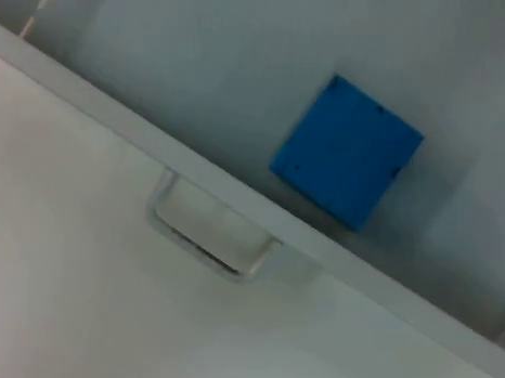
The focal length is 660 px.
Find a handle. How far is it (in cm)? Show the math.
Position in the image: (208, 230)
Edges: (154, 192), (262, 266)
Size in pixels = sqrt((262 - 154)^2 + (266 - 192)^2) = 131 px
Actual size ≈ 7.0 cm
Depth = focal length * actual size / size in pixels = 660 * 7.0 / 131 = 35.3 cm
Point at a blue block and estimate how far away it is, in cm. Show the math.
Position in the image: (348, 148)
Edges: (312, 200), (380, 105)
Size in pixels = sqrt((380 - 312)^2 + (200 - 105)^2) = 117 px
Actual size ≈ 5.0 cm
Depth = focal length * actual size / size in pixels = 660 * 5.0 / 117 = 28.2 cm
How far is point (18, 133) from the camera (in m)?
0.353
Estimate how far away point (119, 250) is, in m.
0.345
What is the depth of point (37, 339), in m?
0.340
